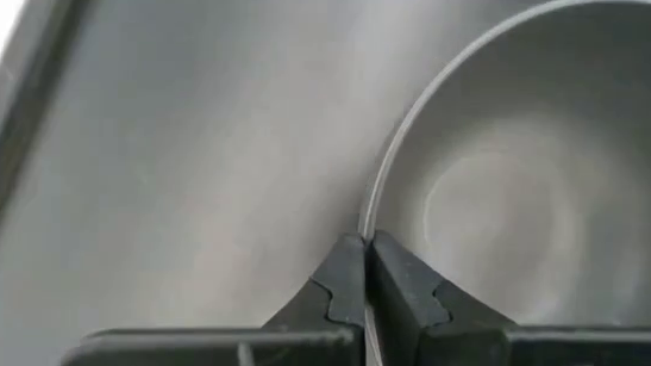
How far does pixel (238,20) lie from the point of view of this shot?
Approx. 28.0 cm
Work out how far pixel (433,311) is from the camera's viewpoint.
Approx. 6.3 cm
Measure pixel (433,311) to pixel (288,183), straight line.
Approx. 21.0 cm
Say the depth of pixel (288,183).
Approx. 26.7 cm
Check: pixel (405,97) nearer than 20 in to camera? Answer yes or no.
Yes
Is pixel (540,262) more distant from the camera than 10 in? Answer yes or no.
No
